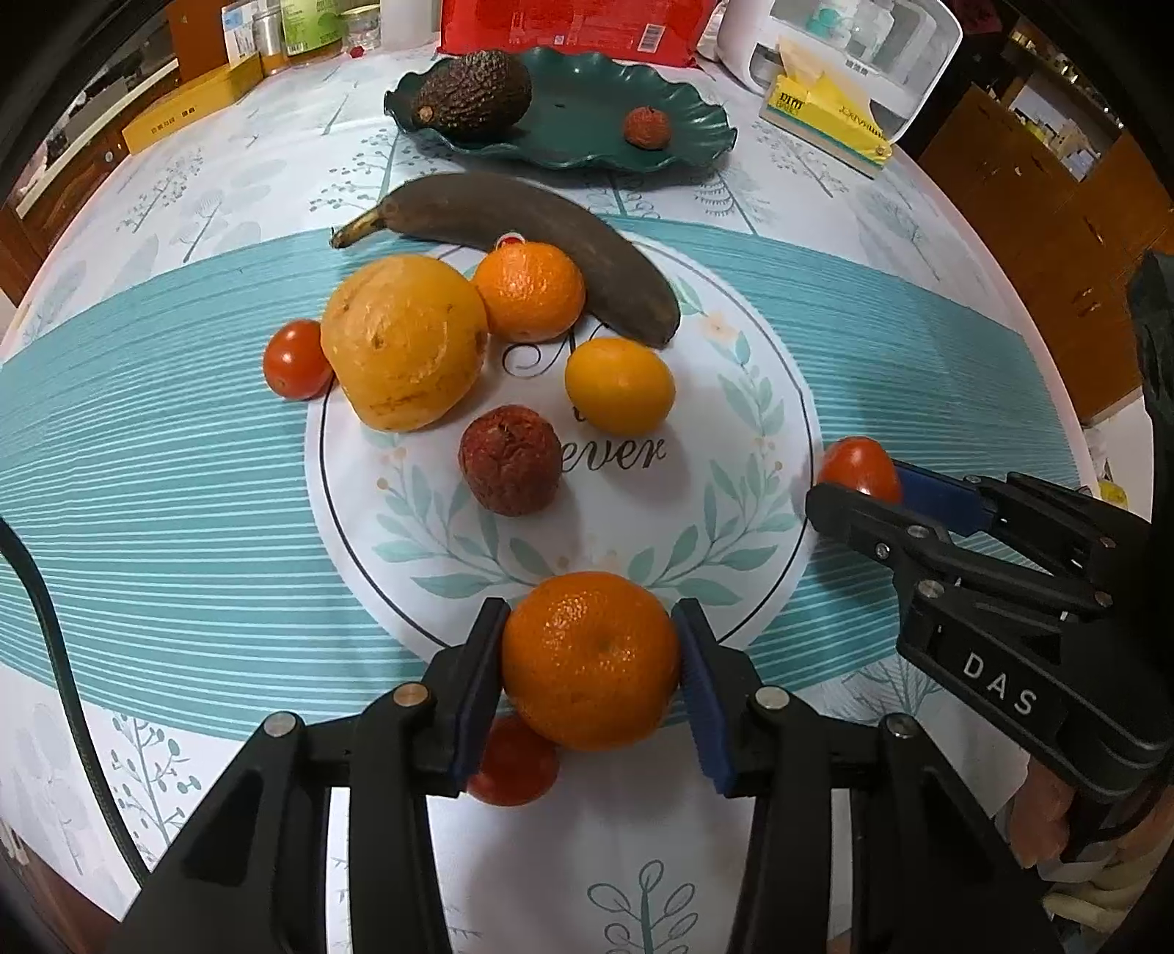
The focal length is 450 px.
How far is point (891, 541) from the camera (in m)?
0.107
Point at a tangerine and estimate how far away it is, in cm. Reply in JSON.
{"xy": [588, 647], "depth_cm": 9.4}
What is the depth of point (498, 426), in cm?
12.3
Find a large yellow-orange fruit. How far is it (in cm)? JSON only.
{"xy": [405, 329], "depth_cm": 10.9}
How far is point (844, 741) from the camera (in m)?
0.063
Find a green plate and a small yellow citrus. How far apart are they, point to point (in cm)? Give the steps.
Green plate: at (572, 124), depth ≈ 22.5 cm
Small yellow citrus: at (617, 382), depth ≈ 13.5 cm
Gap across the image ≈ 21.4 cm
Depth gap = 22.5 - 13.5 = 9.0 cm
Straight-line distance = √(gap across the image² + depth gap²) = √(21.4² + 9.0²) = 23.2 cm
